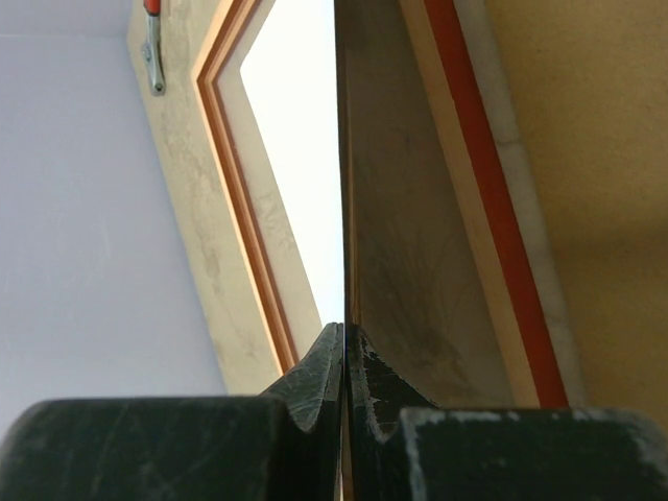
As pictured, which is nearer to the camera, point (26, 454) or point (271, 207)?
point (26, 454)

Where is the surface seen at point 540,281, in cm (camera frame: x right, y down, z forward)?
(9.4, 1.4, 20.2)

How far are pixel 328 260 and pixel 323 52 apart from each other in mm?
154

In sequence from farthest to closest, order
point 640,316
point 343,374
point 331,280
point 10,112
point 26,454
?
point 10,112, point 331,280, point 640,316, point 343,374, point 26,454

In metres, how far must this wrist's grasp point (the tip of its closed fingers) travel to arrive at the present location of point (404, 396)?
0.06

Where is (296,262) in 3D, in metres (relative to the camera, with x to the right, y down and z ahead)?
(-0.034, 0.011, 0.420)

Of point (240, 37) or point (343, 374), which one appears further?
point (240, 37)

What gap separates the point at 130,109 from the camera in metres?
0.80

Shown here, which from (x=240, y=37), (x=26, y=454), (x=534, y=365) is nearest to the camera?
(x=26, y=454)

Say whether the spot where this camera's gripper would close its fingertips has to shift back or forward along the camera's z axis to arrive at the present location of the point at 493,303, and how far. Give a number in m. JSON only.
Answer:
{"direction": "forward", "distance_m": 0.057}

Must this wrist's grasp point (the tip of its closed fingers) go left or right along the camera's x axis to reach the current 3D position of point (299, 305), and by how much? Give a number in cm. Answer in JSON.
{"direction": "left", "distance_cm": 3.7}

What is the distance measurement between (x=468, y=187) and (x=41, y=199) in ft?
2.41

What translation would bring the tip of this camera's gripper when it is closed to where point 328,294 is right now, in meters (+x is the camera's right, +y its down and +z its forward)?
(-0.008, 0.009, 0.236)

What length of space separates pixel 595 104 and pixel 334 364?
138 millimetres

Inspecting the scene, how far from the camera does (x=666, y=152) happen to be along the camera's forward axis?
0.15 metres

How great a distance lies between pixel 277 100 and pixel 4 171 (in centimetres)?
55.9

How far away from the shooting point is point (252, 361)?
63.4 centimetres

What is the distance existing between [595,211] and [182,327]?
2.433ft

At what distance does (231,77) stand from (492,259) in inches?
13.43

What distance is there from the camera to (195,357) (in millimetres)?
804

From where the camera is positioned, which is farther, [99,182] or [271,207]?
[99,182]

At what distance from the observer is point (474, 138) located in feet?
0.65

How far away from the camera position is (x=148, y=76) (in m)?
0.66

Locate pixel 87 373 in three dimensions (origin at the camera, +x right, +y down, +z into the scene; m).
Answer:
(-0.390, 0.194, 0.724)

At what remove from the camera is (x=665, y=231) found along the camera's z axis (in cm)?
15.2

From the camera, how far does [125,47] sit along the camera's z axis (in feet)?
2.62

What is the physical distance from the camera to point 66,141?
2.441 feet
